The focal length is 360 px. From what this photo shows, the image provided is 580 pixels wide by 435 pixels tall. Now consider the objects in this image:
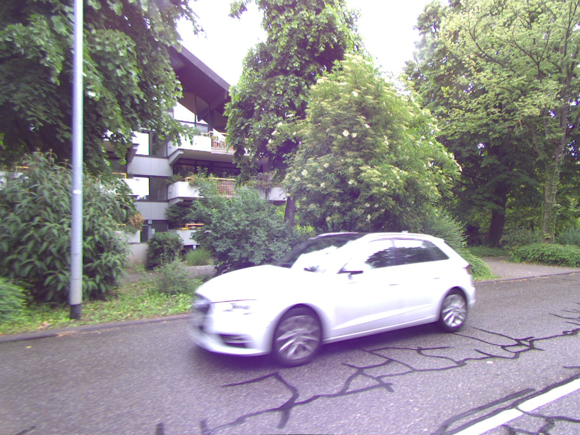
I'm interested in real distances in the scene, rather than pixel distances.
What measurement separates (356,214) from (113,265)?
541cm

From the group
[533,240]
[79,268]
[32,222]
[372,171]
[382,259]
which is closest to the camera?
[382,259]

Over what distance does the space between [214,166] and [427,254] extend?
22278 millimetres

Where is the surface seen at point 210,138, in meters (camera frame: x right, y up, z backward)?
(-4.91, 4.72, -22.42)

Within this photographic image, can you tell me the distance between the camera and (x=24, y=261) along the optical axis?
20.5 ft

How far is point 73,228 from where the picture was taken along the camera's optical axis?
19.7 feet

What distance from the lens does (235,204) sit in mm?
9408

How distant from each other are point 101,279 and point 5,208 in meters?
2.08

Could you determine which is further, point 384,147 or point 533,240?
point 533,240

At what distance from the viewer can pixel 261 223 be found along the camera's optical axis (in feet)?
30.2

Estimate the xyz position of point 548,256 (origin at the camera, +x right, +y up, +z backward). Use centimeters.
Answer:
(1154, -166, -1554)

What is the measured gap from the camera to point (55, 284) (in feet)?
20.7

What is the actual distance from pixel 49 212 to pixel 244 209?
158 inches

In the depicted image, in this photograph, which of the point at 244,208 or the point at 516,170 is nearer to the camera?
the point at 244,208

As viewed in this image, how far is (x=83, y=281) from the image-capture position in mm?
6701

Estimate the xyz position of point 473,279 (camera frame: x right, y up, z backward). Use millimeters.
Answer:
(2785, -898, -5298)

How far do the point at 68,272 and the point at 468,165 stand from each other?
23.6m

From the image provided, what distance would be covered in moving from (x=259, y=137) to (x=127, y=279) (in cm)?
700

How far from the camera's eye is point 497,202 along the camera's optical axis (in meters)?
22.1

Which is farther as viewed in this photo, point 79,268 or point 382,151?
point 382,151

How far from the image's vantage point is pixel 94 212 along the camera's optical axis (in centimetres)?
706

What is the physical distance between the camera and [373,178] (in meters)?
7.87

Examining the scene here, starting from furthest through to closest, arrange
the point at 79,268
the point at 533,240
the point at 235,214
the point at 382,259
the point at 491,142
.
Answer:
1. the point at 491,142
2. the point at 533,240
3. the point at 235,214
4. the point at 79,268
5. the point at 382,259
